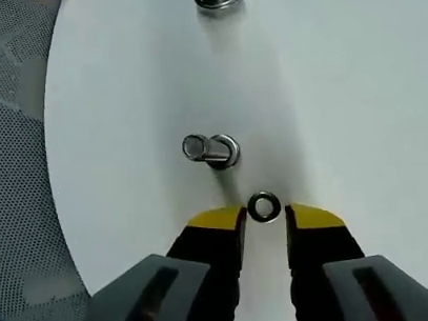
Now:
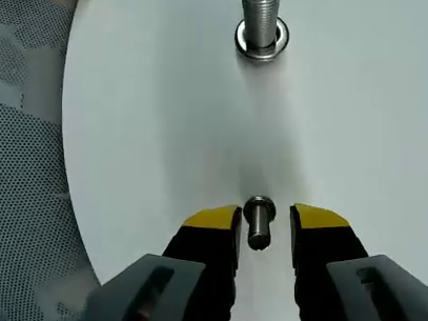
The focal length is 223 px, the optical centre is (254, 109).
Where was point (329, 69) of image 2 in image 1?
[292, 16]
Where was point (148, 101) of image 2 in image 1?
[117, 68]
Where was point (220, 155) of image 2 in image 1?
[182, 108]
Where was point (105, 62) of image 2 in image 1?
[83, 43]
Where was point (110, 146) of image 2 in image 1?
[83, 117]
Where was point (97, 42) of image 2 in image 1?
[76, 28]
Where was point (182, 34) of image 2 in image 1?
[149, 6]
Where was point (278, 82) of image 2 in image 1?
[238, 32]
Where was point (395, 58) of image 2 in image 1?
[365, 3]
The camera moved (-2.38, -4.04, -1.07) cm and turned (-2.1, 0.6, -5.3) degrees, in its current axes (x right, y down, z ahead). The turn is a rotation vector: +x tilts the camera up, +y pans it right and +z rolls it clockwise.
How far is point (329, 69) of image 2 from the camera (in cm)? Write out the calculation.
Same point in image 1: (292, 16)
Lens distortion: too large to triangulate
Depth: about 15.7 cm
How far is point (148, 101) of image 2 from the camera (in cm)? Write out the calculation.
Same point in image 1: (117, 68)
Lens distortion: too large to triangulate
Depth: about 15.4 cm
